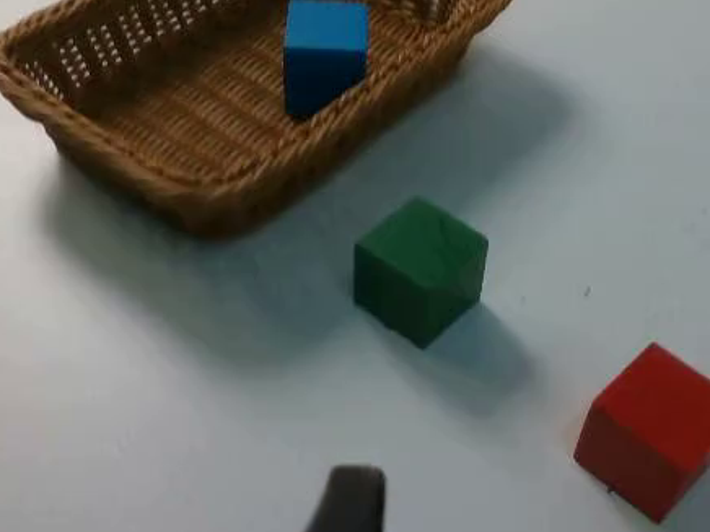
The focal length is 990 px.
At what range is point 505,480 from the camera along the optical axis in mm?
470

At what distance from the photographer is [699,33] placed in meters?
0.717

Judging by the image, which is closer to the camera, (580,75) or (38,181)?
(38,181)

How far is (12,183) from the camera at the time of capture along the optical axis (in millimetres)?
593

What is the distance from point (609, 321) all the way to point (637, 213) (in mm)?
88

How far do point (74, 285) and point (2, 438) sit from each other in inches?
3.84

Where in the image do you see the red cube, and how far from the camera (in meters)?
(657,427), 0.432 meters

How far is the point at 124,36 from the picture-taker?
63.4 centimetres

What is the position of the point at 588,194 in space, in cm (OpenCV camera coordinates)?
(14.2, -4.4, 60.2)

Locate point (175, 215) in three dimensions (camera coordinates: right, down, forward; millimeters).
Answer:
(-104, -29, 578)

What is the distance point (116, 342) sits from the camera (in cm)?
51.8

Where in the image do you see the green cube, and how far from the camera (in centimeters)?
[419, 269], 48.8 centimeters

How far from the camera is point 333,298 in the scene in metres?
0.541

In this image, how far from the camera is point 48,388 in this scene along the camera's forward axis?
1.633 ft

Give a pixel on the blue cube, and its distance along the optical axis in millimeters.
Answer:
[324, 49], 585 millimeters

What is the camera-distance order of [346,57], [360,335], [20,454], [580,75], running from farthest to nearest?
[580,75]
[346,57]
[360,335]
[20,454]

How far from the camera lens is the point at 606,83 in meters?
0.675

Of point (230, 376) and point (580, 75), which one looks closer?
point (230, 376)

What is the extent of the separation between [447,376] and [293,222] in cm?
13.7

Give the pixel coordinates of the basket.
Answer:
[217, 179]

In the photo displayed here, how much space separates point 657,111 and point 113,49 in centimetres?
35.4
